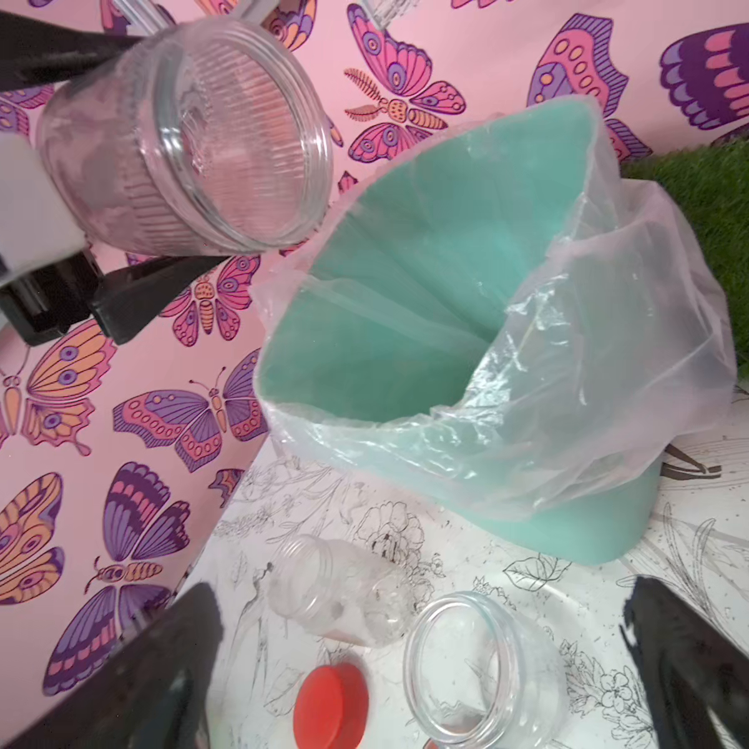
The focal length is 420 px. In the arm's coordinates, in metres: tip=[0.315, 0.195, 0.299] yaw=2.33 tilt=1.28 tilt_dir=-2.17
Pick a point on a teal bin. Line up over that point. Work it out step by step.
Teal bin: pixel (497, 349)
Spot straight below the gripper: (682, 727)
Error right in the image ~ 0.019 m (measured in the arm's xy plane; from this camera angle, the point appears left of the landing spot)
Error up in the image ~ 0.083 m
Image right, in the arm's axes = (cos(yaw), sin(yaw)) = (cos(2.33), sin(2.33)) = (-0.688, 0.725)
Image up, in the arm's axes = (-sin(yaw), cos(yaw)) = (-0.725, -0.688)
Move = error right * image right + error up * image up = 0.019 * (-0.688, 0.725) + 0.083 * (-0.725, -0.688) = (-0.073, -0.043) m
Goal = tip + move = (0.315, 0.195) + (-0.073, -0.043) = (0.242, 0.152) m
Length of the move = sqrt((-0.073)**2 + (-0.043)**2) = 0.085 m
Lined up already (within 0.02 m)? 0.085 >= 0.02, so no
